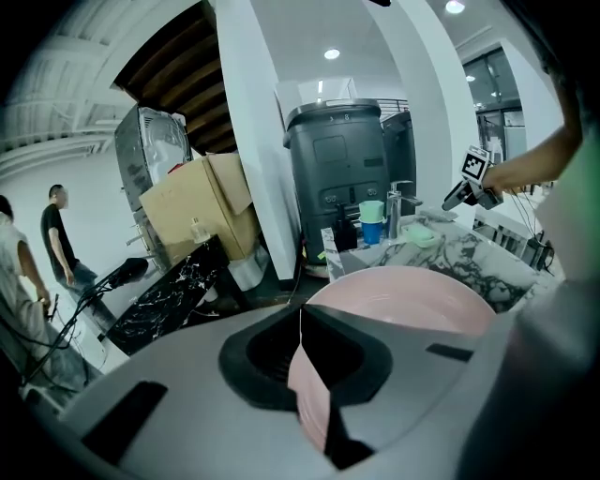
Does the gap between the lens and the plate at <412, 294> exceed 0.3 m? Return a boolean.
false

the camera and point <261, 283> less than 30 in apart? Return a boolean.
false

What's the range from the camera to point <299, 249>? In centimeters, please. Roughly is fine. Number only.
118

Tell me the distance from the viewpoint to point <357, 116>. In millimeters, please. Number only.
553

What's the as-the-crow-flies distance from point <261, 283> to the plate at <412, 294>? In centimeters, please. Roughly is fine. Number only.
104

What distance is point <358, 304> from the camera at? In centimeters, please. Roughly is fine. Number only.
19

